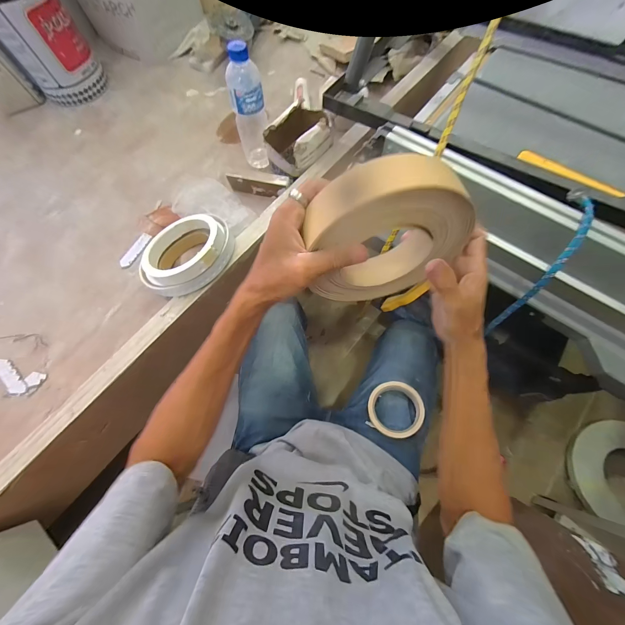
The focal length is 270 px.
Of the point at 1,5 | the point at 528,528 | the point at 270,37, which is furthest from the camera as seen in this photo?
the point at 270,37

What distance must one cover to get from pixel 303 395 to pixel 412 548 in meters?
0.302

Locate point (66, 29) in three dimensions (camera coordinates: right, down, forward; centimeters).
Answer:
(-58.1, -66.8, 65.0)

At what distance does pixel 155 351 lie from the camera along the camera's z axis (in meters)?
0.461

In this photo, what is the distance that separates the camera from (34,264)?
54.1 centimetres

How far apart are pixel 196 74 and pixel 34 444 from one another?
921 mm

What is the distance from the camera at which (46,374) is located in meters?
0.473

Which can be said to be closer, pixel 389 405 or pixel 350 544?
pixel 350 544

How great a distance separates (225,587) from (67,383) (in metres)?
0.458

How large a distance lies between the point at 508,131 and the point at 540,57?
8.61 inches

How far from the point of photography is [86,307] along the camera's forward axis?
1.653 feet

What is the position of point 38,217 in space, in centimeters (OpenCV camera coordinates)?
(-58.3, -20.3, 58.6)

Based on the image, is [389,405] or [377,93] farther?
[377,93]

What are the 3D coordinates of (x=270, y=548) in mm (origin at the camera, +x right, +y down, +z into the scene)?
(-37, 209, 244)

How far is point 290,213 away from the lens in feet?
0.810

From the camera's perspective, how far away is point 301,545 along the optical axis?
25.4 cm

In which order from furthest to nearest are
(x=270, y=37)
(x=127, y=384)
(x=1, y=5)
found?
1. (x=270, y=37)
2. (x=1, y=5)
3. (x=127, y=384)

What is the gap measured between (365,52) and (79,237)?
666 millimetres

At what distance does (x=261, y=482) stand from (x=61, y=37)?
105.3 cm

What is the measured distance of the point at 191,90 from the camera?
736mm

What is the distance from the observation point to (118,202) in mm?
608

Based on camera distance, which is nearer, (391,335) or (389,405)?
(389,405)

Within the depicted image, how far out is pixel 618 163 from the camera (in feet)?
1.617
